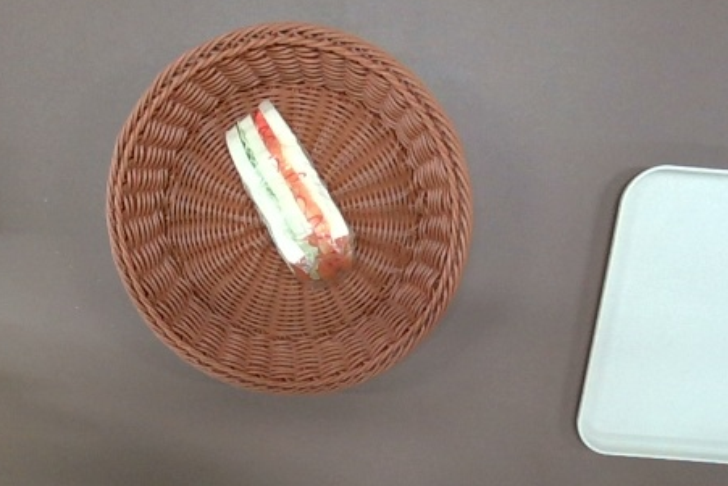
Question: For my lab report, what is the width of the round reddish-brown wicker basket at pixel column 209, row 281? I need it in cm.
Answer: 28.8 cm

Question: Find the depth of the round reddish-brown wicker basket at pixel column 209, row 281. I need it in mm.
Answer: 561 mm

